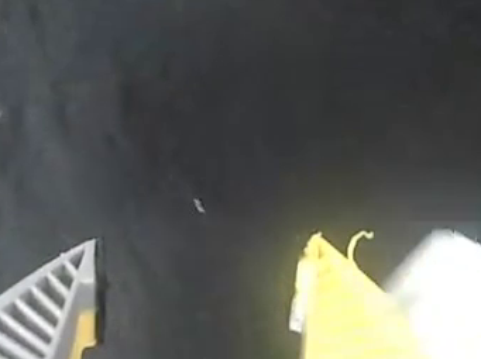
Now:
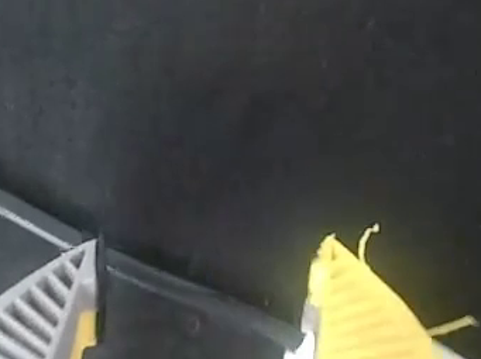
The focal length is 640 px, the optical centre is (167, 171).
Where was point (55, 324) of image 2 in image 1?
on the gripper
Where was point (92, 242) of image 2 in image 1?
on the gripper
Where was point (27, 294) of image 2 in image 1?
on the gripper
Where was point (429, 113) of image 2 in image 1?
out of view
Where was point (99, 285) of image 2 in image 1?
on the gripper
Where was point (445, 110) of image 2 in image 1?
out of view
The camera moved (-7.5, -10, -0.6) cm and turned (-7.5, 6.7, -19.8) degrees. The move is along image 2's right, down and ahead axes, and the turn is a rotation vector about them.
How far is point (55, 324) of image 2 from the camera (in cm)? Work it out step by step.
Match in image 1: it moves with the camera, so can't triangulate
Estimated depth ≈ 10.3 cm
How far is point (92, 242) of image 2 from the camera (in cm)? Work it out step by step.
Match in image 1: it moves with the camera, so can't triangulate
Estimated depth ≈ 12.0 cm
